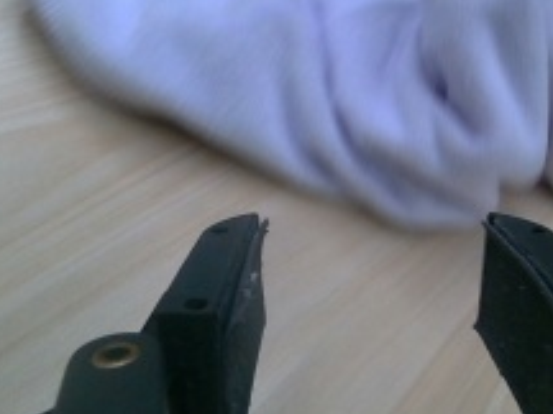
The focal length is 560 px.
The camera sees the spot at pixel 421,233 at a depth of 22 centimetres.
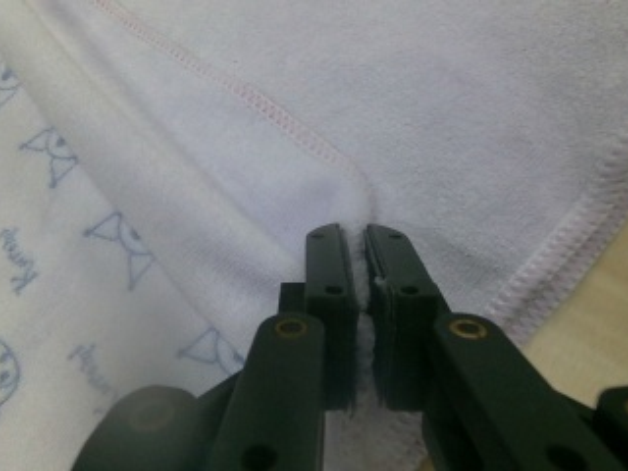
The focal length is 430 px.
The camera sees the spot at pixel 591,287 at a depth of 10 centimetres.
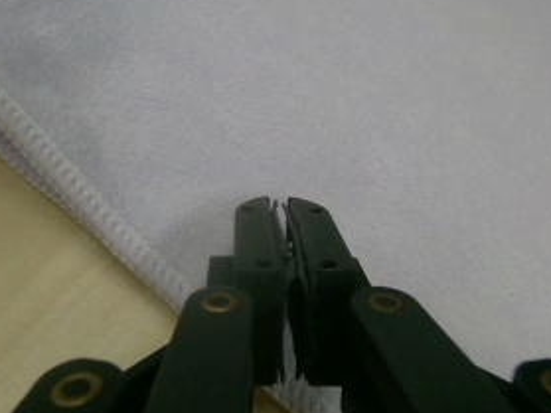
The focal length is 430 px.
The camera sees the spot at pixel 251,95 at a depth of 13 centimetres.
